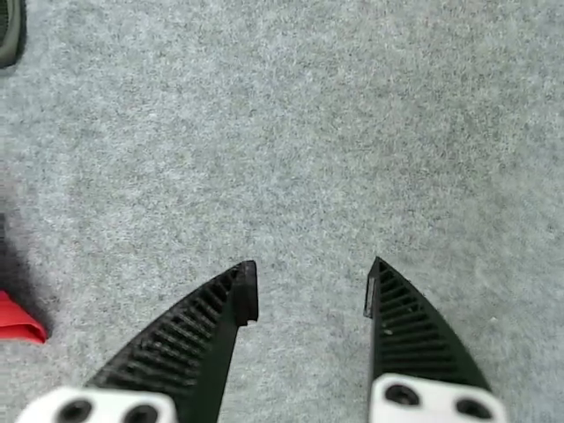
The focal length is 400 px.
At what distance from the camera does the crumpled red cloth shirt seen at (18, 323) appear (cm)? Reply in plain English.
The camera is 23.3 cm from the crumpled red cloth shirt seen at (18, 323).
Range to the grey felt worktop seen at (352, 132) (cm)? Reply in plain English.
The grey felt worktop seen at (352, 132) sits about 25.2 cm away.
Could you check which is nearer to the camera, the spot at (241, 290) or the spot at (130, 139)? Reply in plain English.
The spot at (241, 290) is closest.
